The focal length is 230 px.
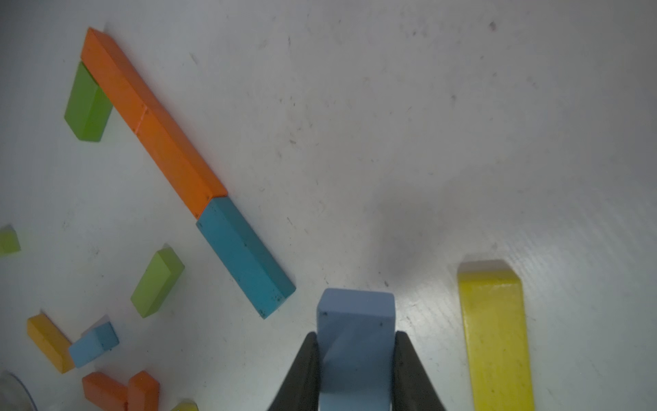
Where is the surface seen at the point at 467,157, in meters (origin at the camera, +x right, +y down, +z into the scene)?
(0.067, -0.026, 0.119)

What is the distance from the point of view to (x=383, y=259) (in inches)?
5.58

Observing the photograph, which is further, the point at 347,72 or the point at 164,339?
the point at 164,339

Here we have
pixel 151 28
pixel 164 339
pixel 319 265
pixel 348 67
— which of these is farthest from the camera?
pixel 164 339

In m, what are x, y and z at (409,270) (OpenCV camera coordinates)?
(0.042, 0.033, 0.138)

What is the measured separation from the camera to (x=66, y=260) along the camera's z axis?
0.273 metres

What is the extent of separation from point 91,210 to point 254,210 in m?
0.211

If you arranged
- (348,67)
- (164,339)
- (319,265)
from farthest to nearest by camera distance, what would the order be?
(164,339) → (319,265) → (348,67)

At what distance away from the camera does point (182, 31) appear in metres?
0.171

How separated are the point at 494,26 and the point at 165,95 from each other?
22.8cm

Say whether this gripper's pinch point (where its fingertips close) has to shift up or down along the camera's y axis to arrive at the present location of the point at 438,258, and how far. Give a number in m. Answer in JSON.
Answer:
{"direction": "up", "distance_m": 0.026}

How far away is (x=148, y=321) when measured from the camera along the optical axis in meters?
0.234

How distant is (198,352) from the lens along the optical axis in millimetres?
213

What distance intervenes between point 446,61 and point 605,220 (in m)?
0.101

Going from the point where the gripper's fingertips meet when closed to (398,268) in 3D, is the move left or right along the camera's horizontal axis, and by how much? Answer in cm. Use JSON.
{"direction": "right", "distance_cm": 3.1}

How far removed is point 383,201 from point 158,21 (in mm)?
216

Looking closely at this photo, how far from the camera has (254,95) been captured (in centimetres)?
15.7

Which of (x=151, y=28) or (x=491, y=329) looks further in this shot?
(x=151, y=28)

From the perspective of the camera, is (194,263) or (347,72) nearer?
(347,72)

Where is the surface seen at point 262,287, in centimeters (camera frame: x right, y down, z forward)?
(-5.4, 5.0, 16.3)

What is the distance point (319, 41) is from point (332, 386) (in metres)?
0.164

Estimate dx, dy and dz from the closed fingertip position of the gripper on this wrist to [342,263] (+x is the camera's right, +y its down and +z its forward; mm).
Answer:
(-3, -19, 56)

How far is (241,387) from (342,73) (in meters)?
0.245

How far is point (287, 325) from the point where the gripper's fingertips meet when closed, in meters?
0.095

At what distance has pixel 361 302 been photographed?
0.287 feet

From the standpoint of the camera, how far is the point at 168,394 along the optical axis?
0.240 meters

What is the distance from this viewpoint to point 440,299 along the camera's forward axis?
5.28 inches
